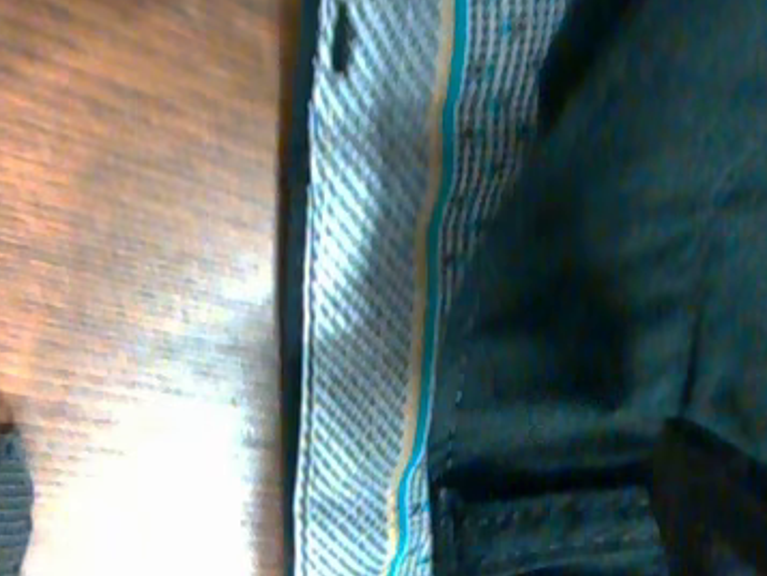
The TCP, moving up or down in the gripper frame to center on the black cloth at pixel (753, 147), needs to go 3 centimeters up.
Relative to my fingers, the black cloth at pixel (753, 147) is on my right.
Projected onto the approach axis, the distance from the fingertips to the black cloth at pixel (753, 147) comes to 4 centimeters.
